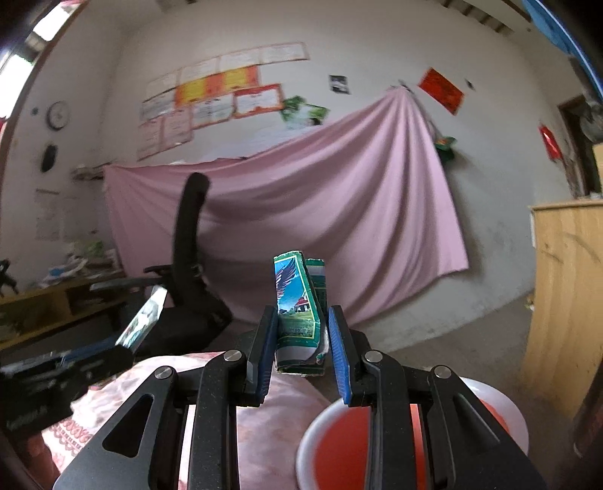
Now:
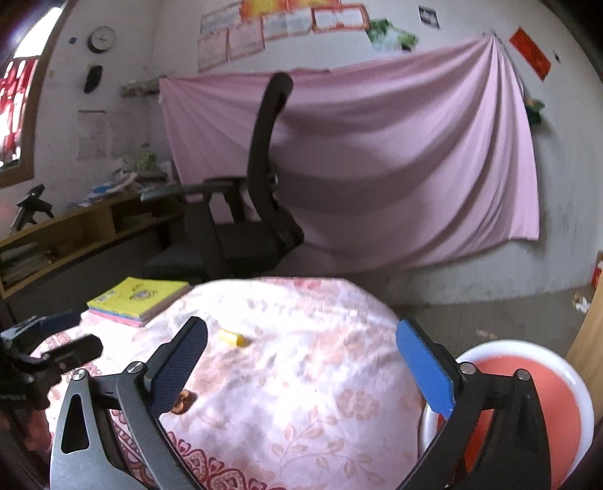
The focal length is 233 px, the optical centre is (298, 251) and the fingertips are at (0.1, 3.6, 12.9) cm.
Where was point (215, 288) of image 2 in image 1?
[151, 362]
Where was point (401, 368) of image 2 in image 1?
[280, 409]
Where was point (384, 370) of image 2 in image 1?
[261, 412]
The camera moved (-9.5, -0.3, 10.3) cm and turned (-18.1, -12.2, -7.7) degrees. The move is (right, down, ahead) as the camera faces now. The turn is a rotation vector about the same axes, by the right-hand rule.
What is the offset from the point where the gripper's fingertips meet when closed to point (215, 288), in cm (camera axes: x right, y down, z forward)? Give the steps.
Match in image 1: (151, 362)
Lens distortion: too large to triangulate
Depth by eye ≈ 35.8 cm
Right of the camera ≈ -13.6 cm
Down from the camera ≈ 6.0 cm
Offset = (right, down, depth) - fingertips = (-13.6, 6.0, 35.8) - (0.1, 3.6, 12.9) = (-13.7, 2.4, 22.9) cm
Between the fingers? no
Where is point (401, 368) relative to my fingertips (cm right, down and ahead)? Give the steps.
Match in image 1: (280, 409)
Lens distortion: too large to triangulate
Depth by eye ≈ 20.3 cm
Right of the camera ≈ 10.8 cm
Down from the camera ≈ 12.3 cm
Offset = (right, down, depth) - fingertips = (10.8, 12.3, 20.3) - (0.1, 3.6, 12.9) = (10.7, 8.7, 7.4) cm
Between the fingers? no
